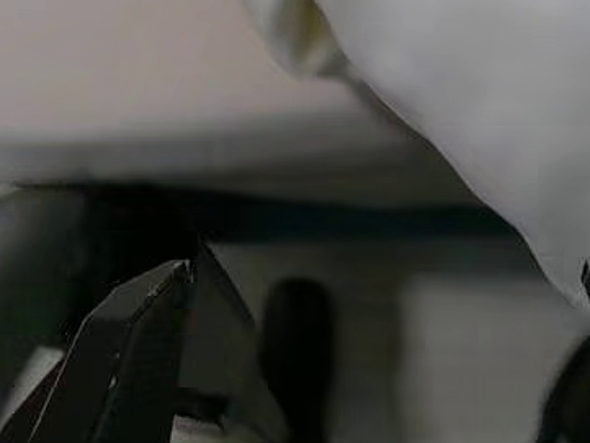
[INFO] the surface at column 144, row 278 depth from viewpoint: 4 inches
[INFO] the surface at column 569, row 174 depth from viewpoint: 4 inches
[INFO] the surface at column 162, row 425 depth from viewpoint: 4 inches
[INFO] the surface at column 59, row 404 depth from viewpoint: 3 inches
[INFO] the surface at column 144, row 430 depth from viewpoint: 3 inches
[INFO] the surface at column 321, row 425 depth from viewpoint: 25 inches
